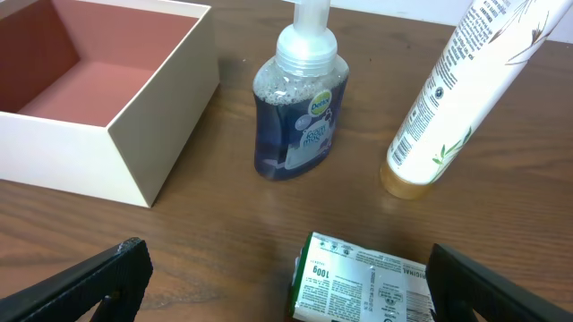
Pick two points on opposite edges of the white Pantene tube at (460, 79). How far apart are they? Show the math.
Actual size ≈ 4.4 cm
Opposite edges: (437, 62), (493, 105)
Apparent size = √((493 - 437)² + (105 - 62)²) = 71 px
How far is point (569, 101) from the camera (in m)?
0.389
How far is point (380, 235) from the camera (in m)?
0.241
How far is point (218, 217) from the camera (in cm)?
24.3
